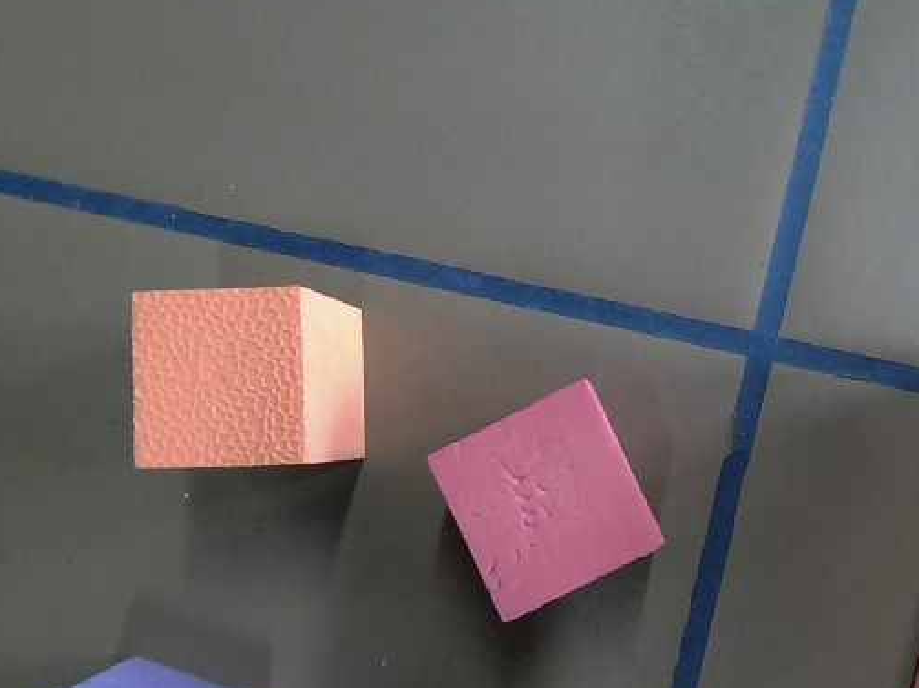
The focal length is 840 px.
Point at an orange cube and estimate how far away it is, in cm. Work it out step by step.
Pixel: (247, 373)
Opposite edges: (134, 378), (363, 374)
Size in pixels = sqrt((363 - 134)**2 + (378 - 374)**2) = 229 px
Actual size ~ 8.1 cm
Distance = focal length * actual size / size in pixels = 840 * 8.1 / 229 = 29.7 cm
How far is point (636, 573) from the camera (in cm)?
33.3
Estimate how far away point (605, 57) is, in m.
0.33
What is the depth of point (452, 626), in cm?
33.8
